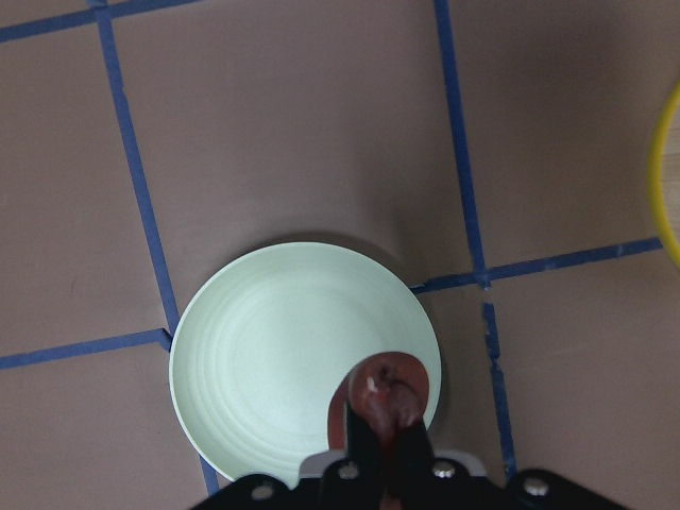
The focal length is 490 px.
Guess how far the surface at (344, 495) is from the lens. ~10.7 centimeters
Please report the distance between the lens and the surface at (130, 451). ~39.9 centimeters
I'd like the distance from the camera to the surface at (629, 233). ~37.5 centimeters
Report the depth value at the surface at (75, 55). ~36.0 centimeters
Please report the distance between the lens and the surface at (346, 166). ~37.0 centimeters
